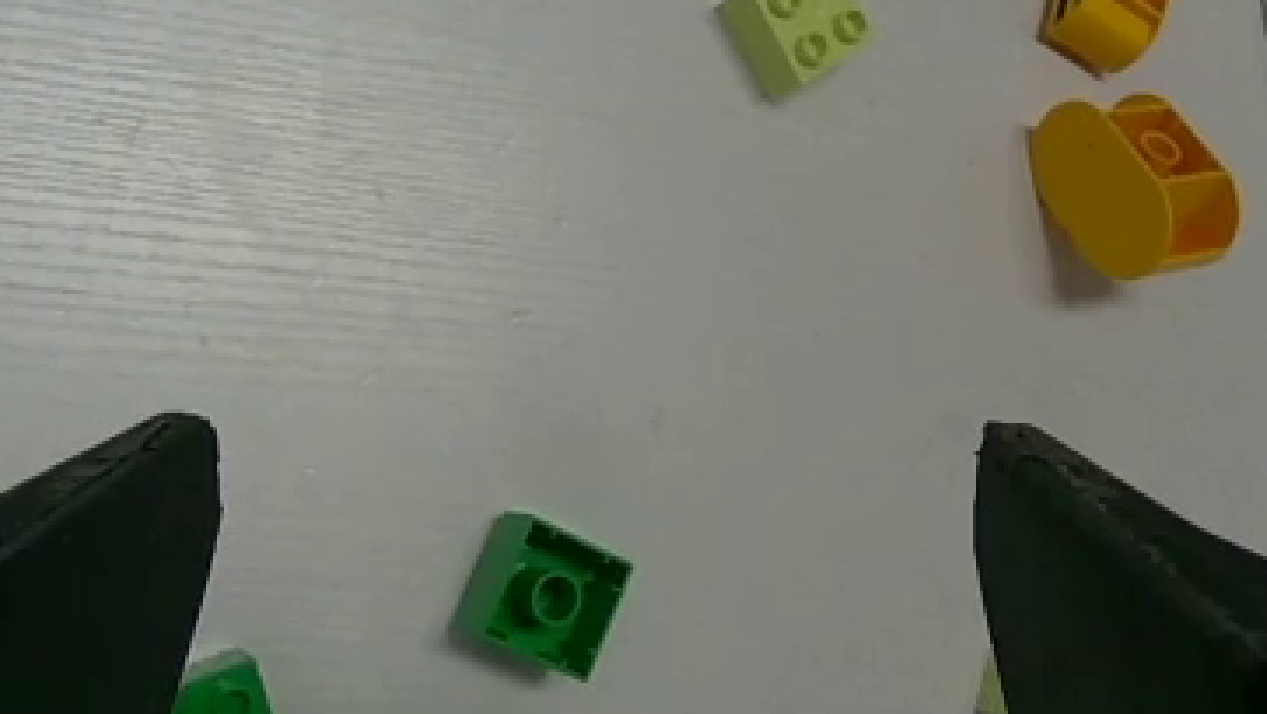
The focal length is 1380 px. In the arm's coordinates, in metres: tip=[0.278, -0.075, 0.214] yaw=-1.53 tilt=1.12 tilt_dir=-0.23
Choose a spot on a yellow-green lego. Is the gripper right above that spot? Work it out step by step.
Yellow-green lego: at (792, 22)
Where the gripper would land: (214, 489)
Gap right in the picture ≈ 0.148 m
Gap up in the picture ≈ 0.132 m
Picture right, in the arm's axes = (cos(yaw), sin(yaw)) = (cos(-1.53), sin(-1.53)) = (0.041, -0.999)
Picture up, in the arm's axes = (-sin(yaw), cos(yaw)) = (0.999, 0.041)
Move = gap right × picture right + gap up × picture up = 0.148 × (0.041, -0.999) + 0.132 × (0.999, 0.041) = (0.138, -0.142) m
Target = tip + move = (0.278, -0.075) + (0.138, -0.142) = (0.416, -0.217) m
Length of the move = √(0.138² + (-0.142)²) = 0.198 m
Lined up (within 0.02 m)? 0.198 ≥ 0.02, so no
